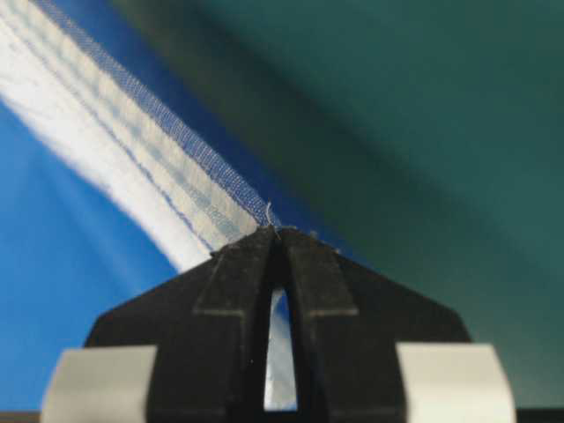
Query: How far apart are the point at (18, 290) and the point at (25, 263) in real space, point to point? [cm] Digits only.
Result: 2.0
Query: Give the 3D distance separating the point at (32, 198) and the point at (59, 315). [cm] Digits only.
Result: 9.4
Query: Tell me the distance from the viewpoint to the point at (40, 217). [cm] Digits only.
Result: 39.3
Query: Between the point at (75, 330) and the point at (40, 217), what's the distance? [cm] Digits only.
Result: 8.9
